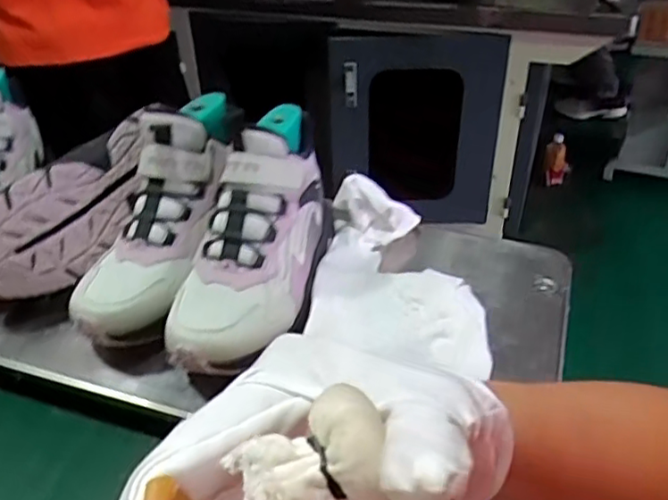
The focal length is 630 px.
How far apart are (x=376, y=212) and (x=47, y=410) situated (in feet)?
1.079

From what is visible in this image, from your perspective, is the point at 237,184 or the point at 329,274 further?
the point at 329,274

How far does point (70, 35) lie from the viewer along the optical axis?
1.070 metres

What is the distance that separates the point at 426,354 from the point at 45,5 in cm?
93.3

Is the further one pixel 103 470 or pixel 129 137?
pixel 129 137

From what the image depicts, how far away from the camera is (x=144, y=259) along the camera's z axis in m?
0.500

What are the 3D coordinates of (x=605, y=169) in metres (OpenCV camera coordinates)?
(0.968, -0.289, 2.253)

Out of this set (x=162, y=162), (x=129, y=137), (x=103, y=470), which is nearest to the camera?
(x=103, y=470)

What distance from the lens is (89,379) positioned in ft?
1.577

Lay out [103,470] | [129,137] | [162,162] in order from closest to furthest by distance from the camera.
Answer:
[103,470] < [162,162] < [129,137]

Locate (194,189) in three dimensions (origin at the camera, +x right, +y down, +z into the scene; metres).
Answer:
(-0.116, -0.050, 0.522)

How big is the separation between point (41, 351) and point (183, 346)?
147 millimetres

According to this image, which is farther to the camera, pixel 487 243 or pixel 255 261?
pixel 487 243

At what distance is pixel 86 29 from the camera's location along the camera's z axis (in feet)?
3.515

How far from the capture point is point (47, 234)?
1.747ft

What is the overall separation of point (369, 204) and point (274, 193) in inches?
5.07

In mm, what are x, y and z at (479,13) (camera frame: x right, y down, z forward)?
(357, -581, 1551)

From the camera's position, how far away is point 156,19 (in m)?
1.156

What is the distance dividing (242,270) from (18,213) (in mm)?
194

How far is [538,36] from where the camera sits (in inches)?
56.85

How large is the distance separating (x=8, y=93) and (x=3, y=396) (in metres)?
0.308

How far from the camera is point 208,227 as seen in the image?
500 millimetres

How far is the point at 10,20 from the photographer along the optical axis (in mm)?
1060
